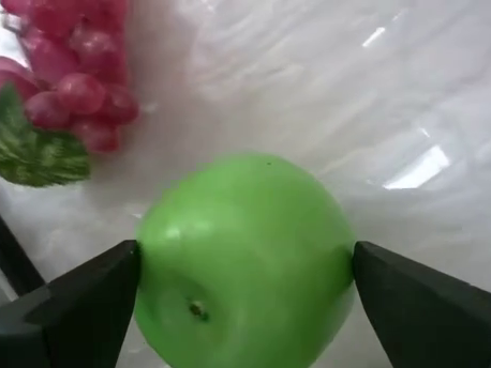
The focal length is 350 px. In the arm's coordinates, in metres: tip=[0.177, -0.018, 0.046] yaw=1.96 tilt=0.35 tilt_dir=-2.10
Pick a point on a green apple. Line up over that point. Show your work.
Green apple: at (243, 266)
Where the gripper would land: (248, 256)
Error right in the picture ≈ 0.002 m
Error up in the picture ≈ 0.001 m
Picture right, in the arm's axes = (cos(yaw), sin(yaw)) = (cos(1.96), sin(1.96)) = (-0.379, 0.925)
Picture up, in the arm's axes = (-sin(yaw), cos(yaw)) = (-0.925, -0.379)
Move = error right · picture right + error up · picture up = 0.002 · (-0.379, 0.925) + 0.001 · (-0.925, -0.379) = (-0.002, 0.001) m
New position = tip + move = (0.177, -0.018) + (-0.002, 0.001) = (0.175, -0.017) m
Length of the move = √((-0.002)² + 0.001²) = 0.002 m
Lined up before the move (within 0.02 m)? 0.002 < 0.02, so yes
